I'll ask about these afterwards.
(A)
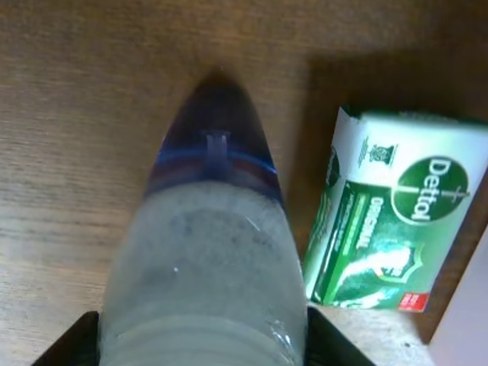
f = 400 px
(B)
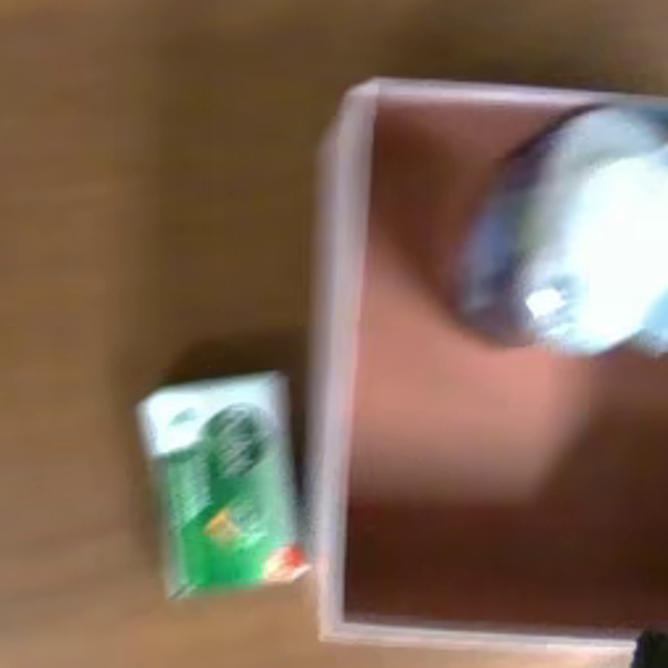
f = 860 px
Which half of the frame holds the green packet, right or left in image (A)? right
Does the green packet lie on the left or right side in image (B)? left
